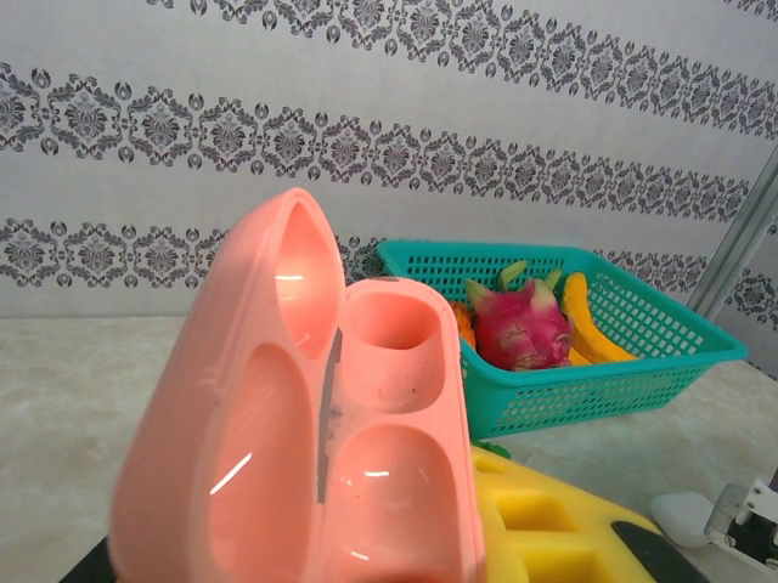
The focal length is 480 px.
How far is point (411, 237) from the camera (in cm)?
59.2
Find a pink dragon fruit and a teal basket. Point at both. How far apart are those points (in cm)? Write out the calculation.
Pink dragon fruit: at (523, 328), depth ≈ 48.8 cm
Teal basket: at (676, 343), depth ≈ 56.5 cm
Difference in the image plane ≈ 20.8 cm
Depth difference = 56.5 − 48.8 = 7.7 cm
Distance = √(difference in the image plane² + depth difference²) = √(20.8² + 7.7²) = 22.2 cm
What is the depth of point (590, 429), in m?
0.500
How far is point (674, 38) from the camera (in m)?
0.577
